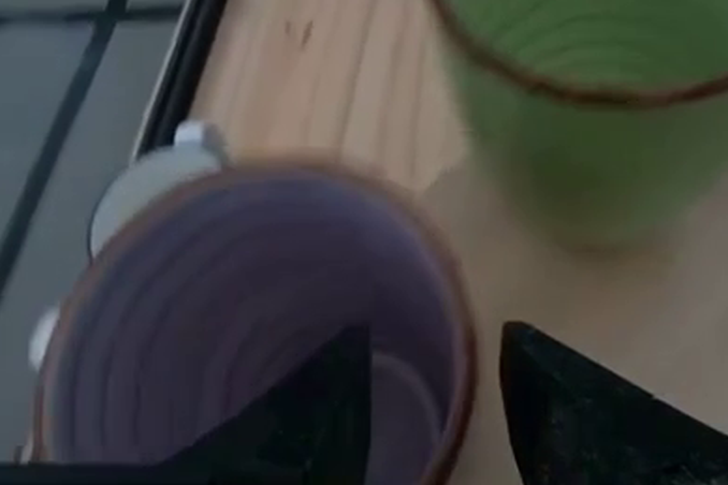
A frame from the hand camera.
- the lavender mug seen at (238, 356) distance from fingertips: 0.06 metres
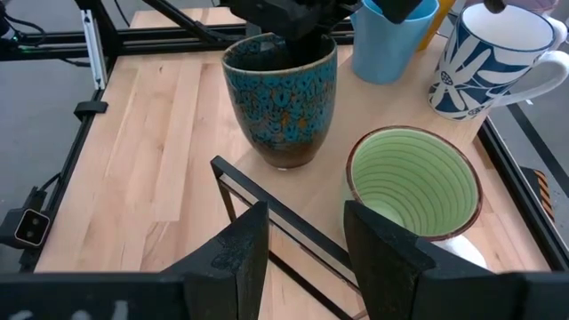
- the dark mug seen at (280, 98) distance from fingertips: 0.12 metres
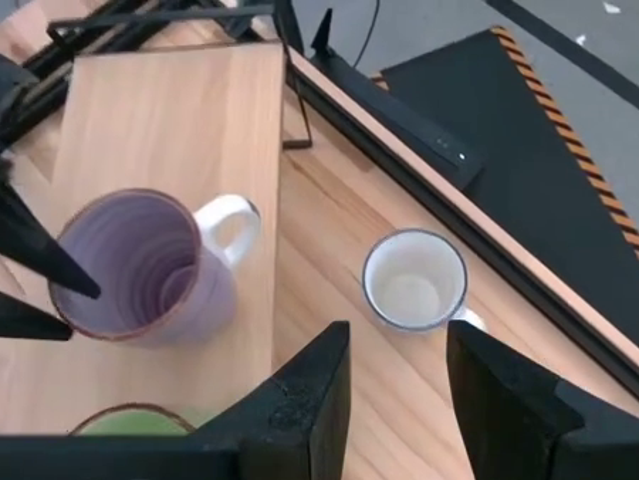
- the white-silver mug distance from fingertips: 0.28 metres
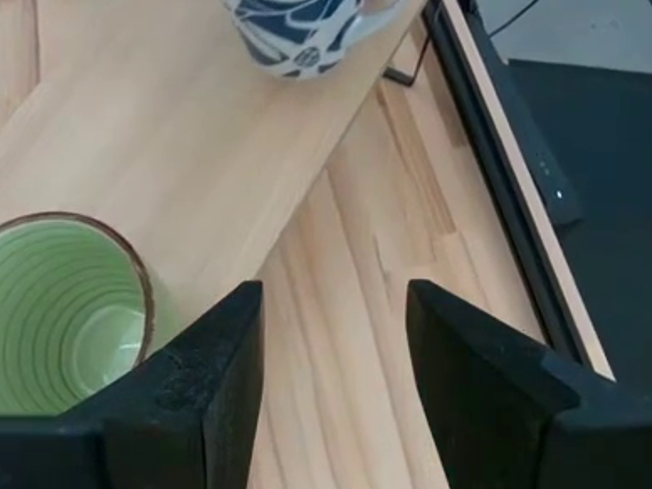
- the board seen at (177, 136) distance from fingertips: 0.26 metres
